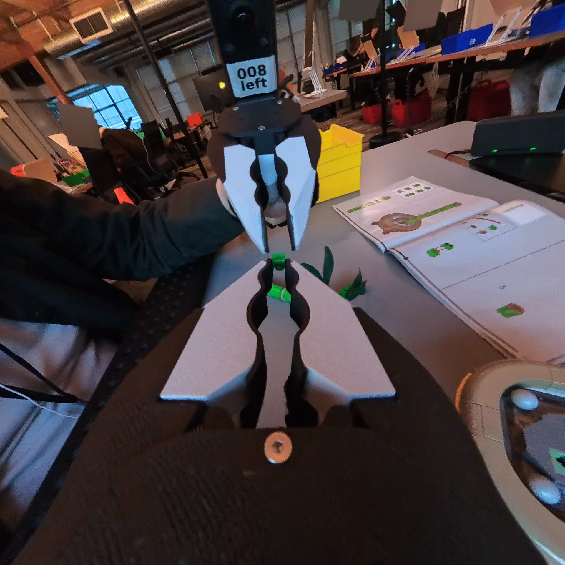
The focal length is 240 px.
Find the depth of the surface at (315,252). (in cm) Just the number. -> 37.6
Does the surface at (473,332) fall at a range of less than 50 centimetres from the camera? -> yes
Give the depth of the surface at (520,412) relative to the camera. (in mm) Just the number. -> 127
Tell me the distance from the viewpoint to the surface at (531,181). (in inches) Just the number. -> 14.0
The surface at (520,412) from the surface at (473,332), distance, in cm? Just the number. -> 9.9
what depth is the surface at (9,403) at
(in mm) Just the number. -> 252
